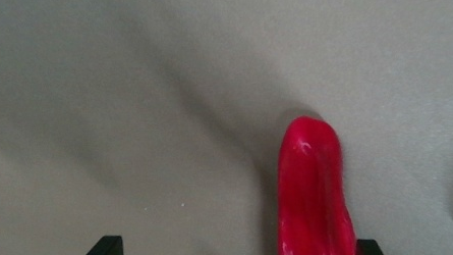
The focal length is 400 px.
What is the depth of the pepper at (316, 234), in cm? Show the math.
Physical size ≈ 3.5 cm
Edges: (278, 234), (354, 235)
Size in the image = √((354 − 278)² + (235 − 234)²) = 76 px
Distance from the camera = focal length × physical size ÷ size in the image = 400 × 3.5 ÷ 76 = 18.4 cm
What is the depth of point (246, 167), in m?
0.193
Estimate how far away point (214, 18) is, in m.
0.180
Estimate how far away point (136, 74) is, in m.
0.187
